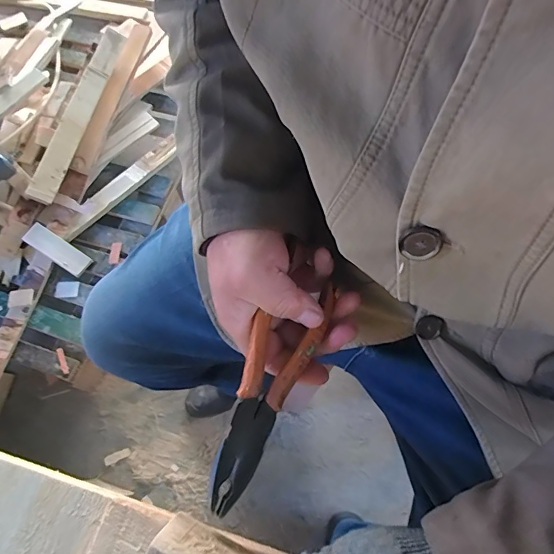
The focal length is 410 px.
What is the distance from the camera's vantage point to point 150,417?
35.85 inches

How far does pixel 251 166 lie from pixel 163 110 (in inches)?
36.07

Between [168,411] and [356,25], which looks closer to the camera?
[356,25]

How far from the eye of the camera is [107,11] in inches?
52.28

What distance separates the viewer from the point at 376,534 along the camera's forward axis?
9.02 inches

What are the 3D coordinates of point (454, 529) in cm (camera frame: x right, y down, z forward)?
(9.4, 13.4, 22.0)

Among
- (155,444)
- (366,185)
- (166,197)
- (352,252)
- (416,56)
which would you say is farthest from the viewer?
(166,197)

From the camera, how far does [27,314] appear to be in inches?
34.43

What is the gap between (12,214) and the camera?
3.018 feet

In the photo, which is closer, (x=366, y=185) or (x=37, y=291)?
(x=366, y=185)

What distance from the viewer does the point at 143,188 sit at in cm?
99.8

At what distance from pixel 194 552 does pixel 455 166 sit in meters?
0.25

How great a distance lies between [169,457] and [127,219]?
0.54m

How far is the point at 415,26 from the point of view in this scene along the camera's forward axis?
177 millimetres

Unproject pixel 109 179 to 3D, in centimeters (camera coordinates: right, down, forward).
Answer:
(-40.3, -23.5, 99.5)

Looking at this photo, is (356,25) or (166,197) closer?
(356,25)

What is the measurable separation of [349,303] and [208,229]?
11.9 cm

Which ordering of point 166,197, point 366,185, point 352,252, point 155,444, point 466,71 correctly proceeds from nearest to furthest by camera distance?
point 466,71
point 366,185
point 352,252
point 155,444
point 166,197

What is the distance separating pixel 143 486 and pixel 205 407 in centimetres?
20.1

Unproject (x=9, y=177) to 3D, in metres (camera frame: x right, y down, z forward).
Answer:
(-0.596, -0.221, 0.922)

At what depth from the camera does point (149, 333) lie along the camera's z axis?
0.48 metres

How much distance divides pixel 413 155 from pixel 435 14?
2.34 inches

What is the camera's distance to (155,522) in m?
0.28
